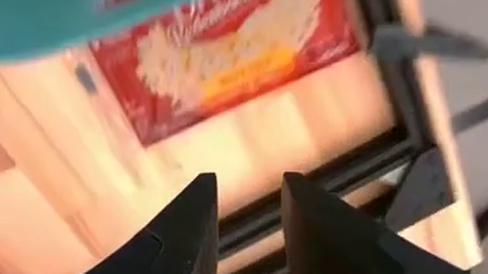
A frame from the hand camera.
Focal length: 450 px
From the jaws, how far left or right is the bag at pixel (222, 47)? Tell me briefly. 0.005 meters to the left.
Determine the axial distance between the fingertips and the bag. Tell me briefly. Roughly 0.195 meters.
